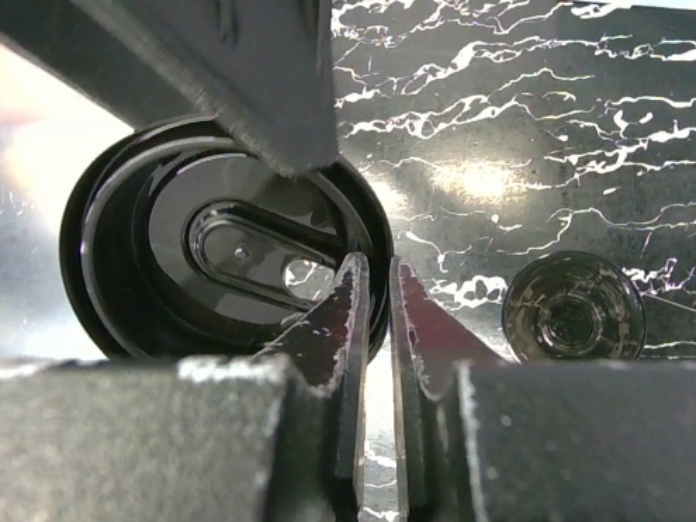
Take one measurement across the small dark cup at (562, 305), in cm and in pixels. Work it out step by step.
Physical size ≈ 10.7 cm
Opposite edges: (502, 305), (643, 305)
Size in the image = 643 − 502 = 141 px
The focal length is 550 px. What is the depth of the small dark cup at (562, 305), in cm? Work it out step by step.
Distance from the camera = focal length × physical size ÷ size in the image = 550 × 10.7 ÷ 141 = 41.7 cm
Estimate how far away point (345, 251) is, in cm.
15.8
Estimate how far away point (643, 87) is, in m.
0.465
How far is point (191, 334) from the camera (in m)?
0.166
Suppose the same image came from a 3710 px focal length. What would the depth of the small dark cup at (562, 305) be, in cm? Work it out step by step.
Distance from the camera = focal length × physical size ÷ size in the image = 3710 × 10.7 ÷ 141 = 281.5 cm
